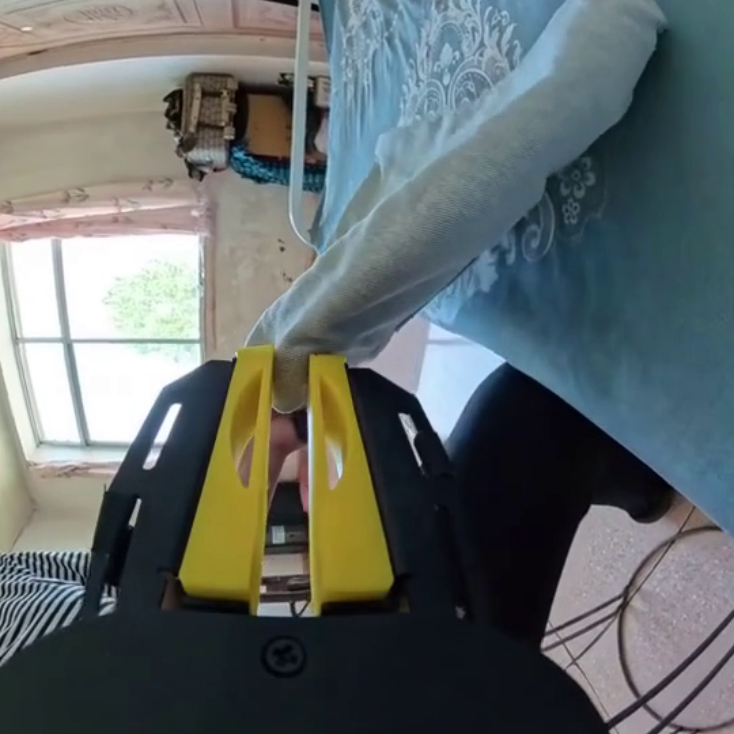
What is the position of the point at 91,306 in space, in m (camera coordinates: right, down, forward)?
(-3.149, -0.717, 3.600)

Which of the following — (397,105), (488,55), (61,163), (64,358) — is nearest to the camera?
(488,55)

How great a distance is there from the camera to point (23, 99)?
6.000 ft

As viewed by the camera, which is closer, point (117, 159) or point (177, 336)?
point (117, 159)

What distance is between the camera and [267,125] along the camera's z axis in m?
2.700

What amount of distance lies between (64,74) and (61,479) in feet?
15.936

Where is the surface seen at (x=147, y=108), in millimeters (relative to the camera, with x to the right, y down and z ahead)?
(-1984, -2535, 2740)

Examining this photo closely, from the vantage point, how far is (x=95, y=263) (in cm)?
340.6

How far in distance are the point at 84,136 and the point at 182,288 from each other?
201.3 cm

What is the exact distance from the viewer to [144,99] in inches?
100.38

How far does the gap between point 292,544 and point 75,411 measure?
3457 mm

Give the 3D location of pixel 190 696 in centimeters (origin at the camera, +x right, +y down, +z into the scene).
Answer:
(-2.1, 4.5, 3.6)

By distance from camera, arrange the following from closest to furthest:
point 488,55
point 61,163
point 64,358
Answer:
1. point 488,55
2. point 61,163
3. point 64,358

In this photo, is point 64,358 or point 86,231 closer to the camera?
point 86,231

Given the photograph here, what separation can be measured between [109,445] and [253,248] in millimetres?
3379

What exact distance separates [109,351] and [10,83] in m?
3.181

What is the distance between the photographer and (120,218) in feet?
10.235

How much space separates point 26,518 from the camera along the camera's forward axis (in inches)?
143.80

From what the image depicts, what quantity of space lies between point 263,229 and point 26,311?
10.273 ft

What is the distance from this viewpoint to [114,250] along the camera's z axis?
3.418 metres

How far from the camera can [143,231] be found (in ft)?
10.533

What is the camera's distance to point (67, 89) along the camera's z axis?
74.87 inches

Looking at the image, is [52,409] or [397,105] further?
[52,409]
